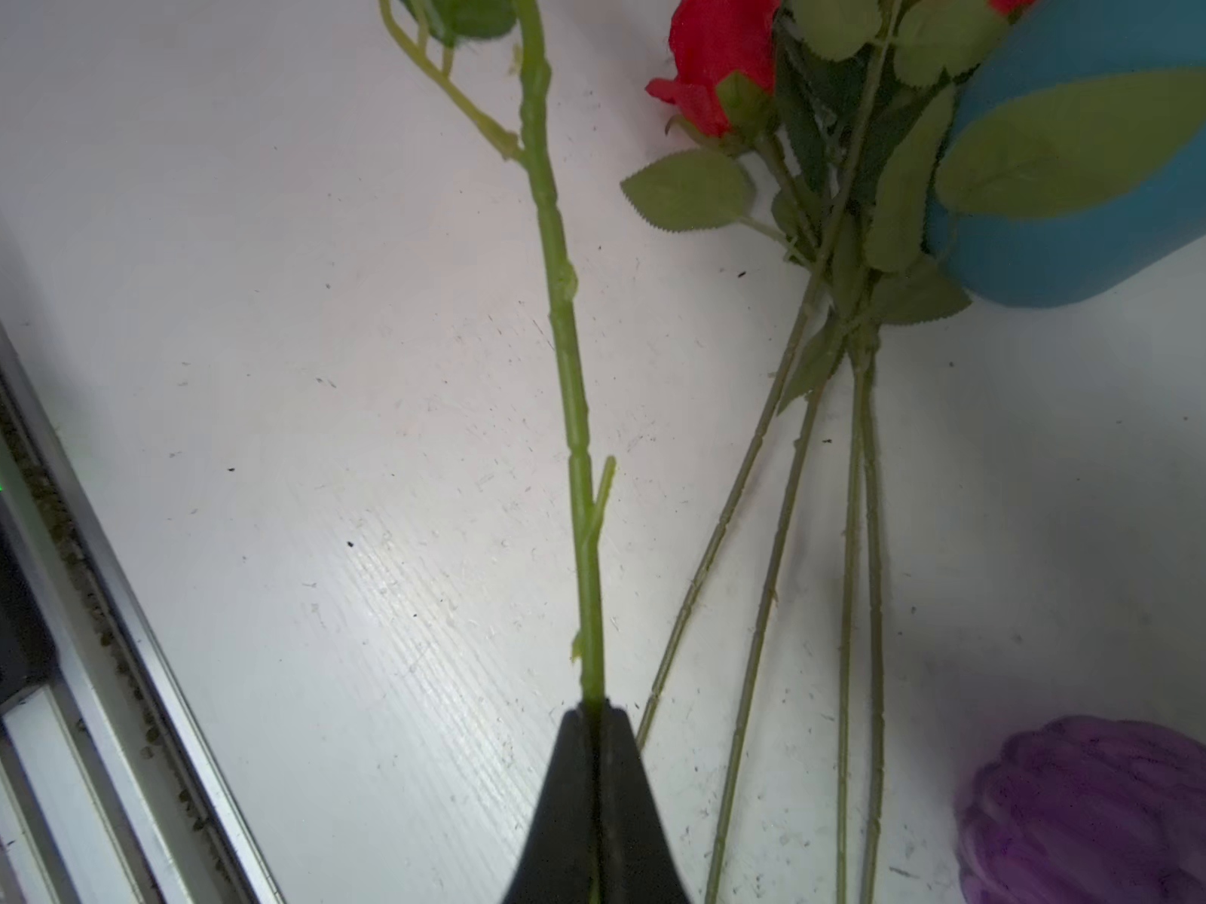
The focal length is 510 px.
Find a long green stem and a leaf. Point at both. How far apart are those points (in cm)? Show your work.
Long green stem: at (816, 397), depth: about 22.2 cm
Leaf: at (1062, 148), depth: about 15.3 cm
Gap across the image: about 7.8 cm
Depth gap = 22.2 - 15.3 = 6.9 cm
Distance = sqrt(gap across the image^2 + depth gap^2) = sqrt(7.8^2 + 6.9^2) = 10.4 cm
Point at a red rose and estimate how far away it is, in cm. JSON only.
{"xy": [720, 39], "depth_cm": 20.5}
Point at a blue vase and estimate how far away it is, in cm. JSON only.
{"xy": [1022, 261], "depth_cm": 19.5}
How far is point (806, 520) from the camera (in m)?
0.22
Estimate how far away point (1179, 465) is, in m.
0.21
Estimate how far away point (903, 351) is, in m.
0.23
